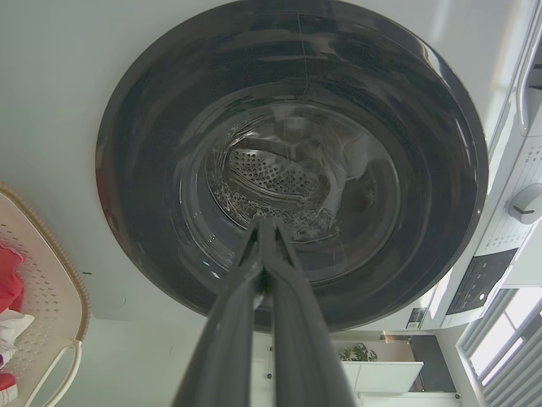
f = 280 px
the point at (349, 185) depth value ... 36cm
more distant of the point at (102, 251) / the point at (423, 238) ... the point at (102, 251)
the laundry basket near (49, 283) depth estimate ... 38cm
range to the point at (97, 363) ... 67cm
the point at (505, 246) range from camera ... 44cm
dist the point at (349, 185) to the laundry basket near (49, 283) ... 45cm
range to the point at (309, 169) ... 36cm
